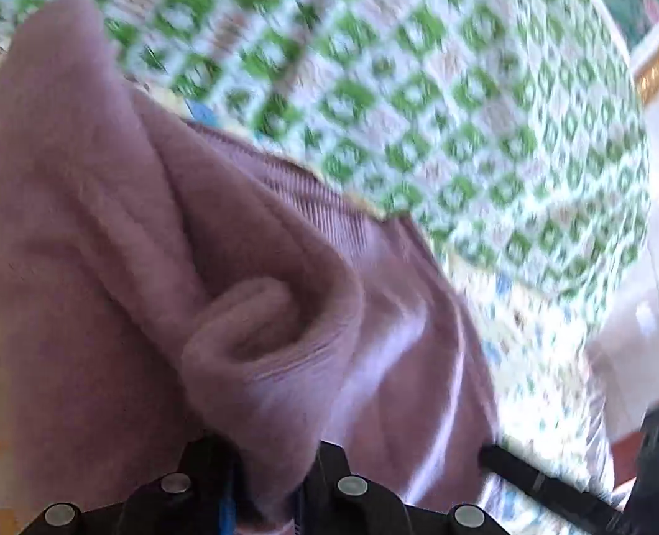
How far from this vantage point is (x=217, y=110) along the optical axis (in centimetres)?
30.6

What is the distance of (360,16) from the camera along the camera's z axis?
10.65 inches

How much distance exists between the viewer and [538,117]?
37.4 centimetres

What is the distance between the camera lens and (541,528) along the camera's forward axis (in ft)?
1.206

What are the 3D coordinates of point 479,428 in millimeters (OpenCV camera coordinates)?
(121, 120, 265)

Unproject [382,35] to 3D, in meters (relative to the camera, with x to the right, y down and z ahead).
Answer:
(0.053, -0.201, 0.286)

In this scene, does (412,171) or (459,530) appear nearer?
(459,530)

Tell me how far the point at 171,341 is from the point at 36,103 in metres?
0.111

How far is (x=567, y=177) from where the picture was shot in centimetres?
44.6

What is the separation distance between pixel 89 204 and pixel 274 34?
0.246 metres

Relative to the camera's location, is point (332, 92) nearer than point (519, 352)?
Yes

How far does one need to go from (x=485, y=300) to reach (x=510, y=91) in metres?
0.277

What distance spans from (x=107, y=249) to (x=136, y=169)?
31 millimetres

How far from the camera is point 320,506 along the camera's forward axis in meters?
0.072

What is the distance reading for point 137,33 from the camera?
0.243 metres

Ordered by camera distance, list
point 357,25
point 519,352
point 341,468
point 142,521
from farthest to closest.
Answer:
1. point 519,352
2. point 357,25
3. point 341,468
4. point 142,521

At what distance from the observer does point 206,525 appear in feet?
0.202
